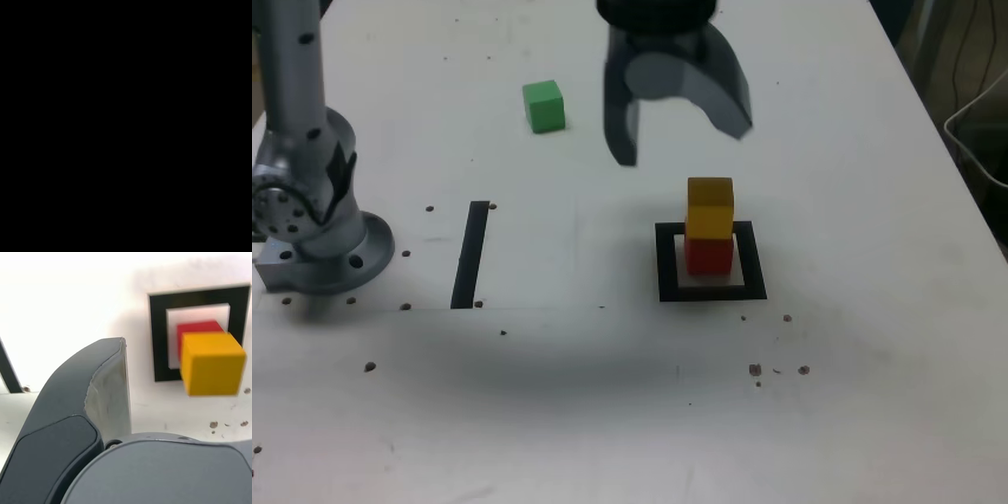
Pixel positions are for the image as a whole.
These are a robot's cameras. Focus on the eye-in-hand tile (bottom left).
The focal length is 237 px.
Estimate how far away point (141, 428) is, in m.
0.327
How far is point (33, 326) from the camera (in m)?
0.257
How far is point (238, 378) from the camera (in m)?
0.187
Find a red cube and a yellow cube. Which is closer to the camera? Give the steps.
Red cube: pixel (197, 328), depth ~ 23.5 cm
Yellow cube: pixel (212, 363), depth ~ 18.2 cm
Compare the depths: 18.2 < 23.5
Closer to the camera: yellow cube
